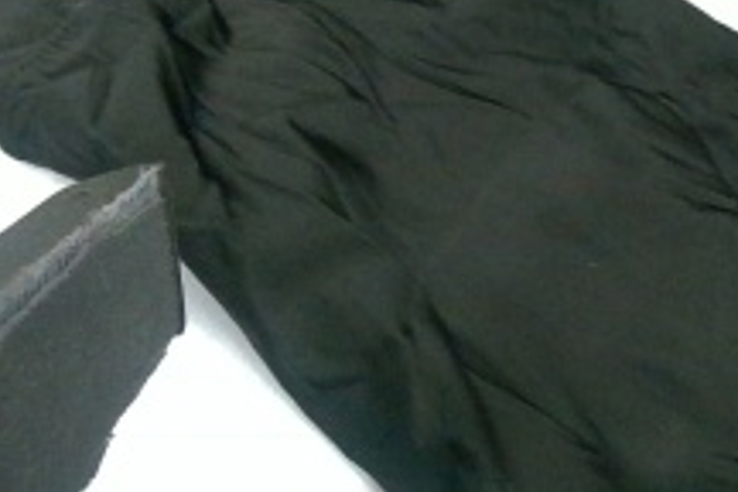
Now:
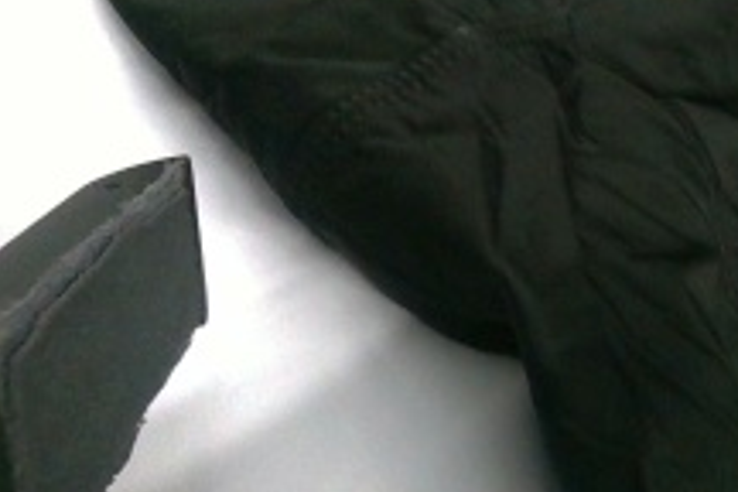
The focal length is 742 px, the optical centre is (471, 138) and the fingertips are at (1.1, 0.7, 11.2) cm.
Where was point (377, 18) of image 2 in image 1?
[32, 16]
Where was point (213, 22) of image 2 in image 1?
out of view
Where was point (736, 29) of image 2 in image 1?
out of view
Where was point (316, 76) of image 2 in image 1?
out of view
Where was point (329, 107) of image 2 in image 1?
out of view
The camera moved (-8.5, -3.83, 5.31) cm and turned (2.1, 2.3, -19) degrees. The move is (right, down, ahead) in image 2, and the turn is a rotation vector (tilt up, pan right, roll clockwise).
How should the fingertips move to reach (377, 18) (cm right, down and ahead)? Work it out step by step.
In image 1: (32, 16)
Lens distortion: small
Corrected for the turn = (32, 16) rotated by (-2.1, -2.3, 19) degrees = (56, -102)
Shift in x = 56 − 377 = -321 px
Pixels from centre = 56 − 471 = -415 px
Depth = (focal length × move right − pixels from centre × move ahead) / shift = (742 × (-8.5) − (-415) × 5.31) / (-321) = (-6307 − (-2203.65)) / (-321) = -4103.35 / (-321) = 12.8 cm
Right of the camera = (x − centre x) × depth / focal length = (377 − 471) × 12.8 / 742 = -1.6 cm
Down from the camera = (y − centre y) × depth / focal length = (18 − 138) × 12.8 / 742 = -2.1 cm
From the fingertips = (right, down, depth) − fingertips = (-1.6, -2.1, 12.8) − (1.1, 0.7, 11.2) = (-2.7, -2.8, 1.6) cm
Between the fingers? no
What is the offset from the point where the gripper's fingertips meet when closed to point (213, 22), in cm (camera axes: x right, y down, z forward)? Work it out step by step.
In image 1: out of view, so can't triangulate
Estimated depth ≈ 13.3 cm
Right of the camera = (x − centre x) × depth / focal length = (213 − 471) × 13.3 / 742 = -4.6 cm
Down from the camera = (y − centre y) × depth / focal length = (22 − 138) × 13.3 / 742 = -2.1 cm
From the fingertips = (right, down, depth) − fingertips = (-4.6, -2.1, 13.3) − (1.1, 0.7, 11.2) = (-5.7, -2.8, 2.1) cm
Between the fingers? no
